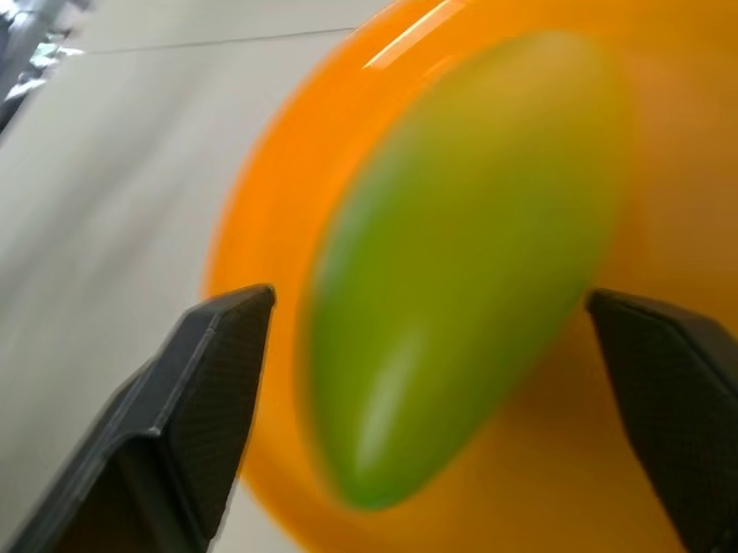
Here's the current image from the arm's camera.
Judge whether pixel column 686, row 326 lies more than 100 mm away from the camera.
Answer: No
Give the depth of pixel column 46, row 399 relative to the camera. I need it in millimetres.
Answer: 238 mm
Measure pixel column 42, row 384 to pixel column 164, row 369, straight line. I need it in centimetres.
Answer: 24.0 cm
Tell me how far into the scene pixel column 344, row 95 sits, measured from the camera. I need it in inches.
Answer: 7.1 in
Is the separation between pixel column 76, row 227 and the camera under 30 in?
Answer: Yes
